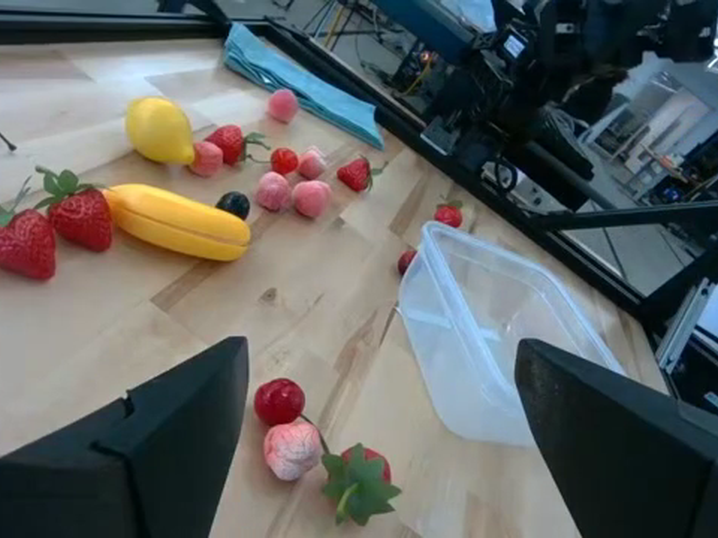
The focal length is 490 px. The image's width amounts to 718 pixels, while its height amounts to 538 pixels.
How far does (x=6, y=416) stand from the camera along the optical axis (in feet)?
0.717

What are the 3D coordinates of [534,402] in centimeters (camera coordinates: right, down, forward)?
(3.6, 2.7, 9.9)

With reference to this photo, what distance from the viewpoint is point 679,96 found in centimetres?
368.8

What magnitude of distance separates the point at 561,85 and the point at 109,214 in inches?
22.73

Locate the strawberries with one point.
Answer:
(361, 481)

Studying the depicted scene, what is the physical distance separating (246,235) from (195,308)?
69 millimetres

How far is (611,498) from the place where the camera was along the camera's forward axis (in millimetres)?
77

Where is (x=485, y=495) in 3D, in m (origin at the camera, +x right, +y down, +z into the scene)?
(0.093, 0.167, 0.358)

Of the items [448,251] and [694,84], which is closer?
[448,251]

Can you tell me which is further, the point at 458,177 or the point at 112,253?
the point at 458,177

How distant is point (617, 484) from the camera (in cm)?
7.5

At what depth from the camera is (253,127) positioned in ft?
1.937

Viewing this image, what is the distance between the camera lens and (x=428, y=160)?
929mm

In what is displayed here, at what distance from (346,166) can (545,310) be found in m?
0.306

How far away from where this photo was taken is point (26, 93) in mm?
401

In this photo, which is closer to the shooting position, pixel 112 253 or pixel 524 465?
pixel 112 253

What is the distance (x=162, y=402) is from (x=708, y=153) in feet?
15.104

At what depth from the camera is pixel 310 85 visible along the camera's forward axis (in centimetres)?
86.6
